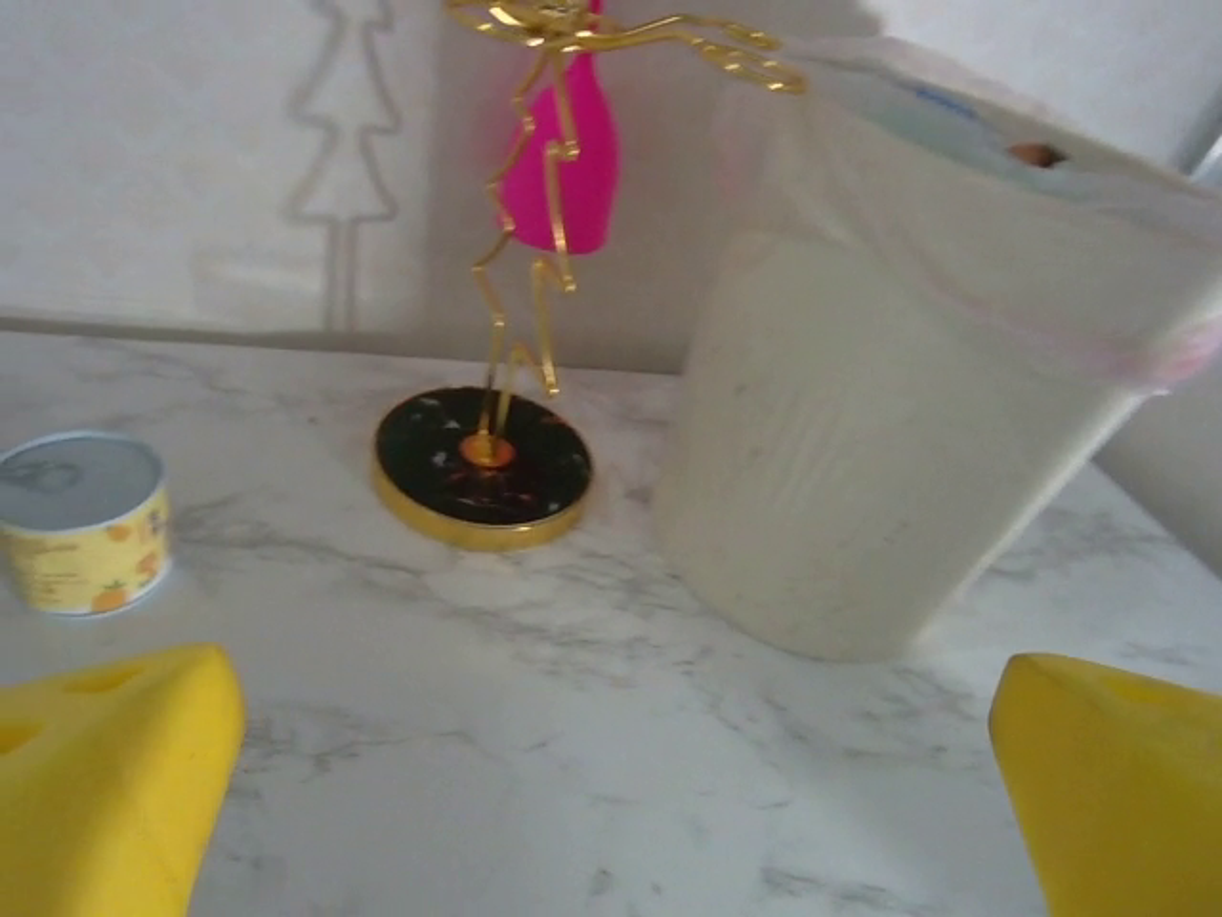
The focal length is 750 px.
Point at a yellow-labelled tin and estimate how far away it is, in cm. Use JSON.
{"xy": [83, 495], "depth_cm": 35.8}
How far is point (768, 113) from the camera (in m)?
0.34
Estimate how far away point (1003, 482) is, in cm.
36.3
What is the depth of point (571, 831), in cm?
35.2
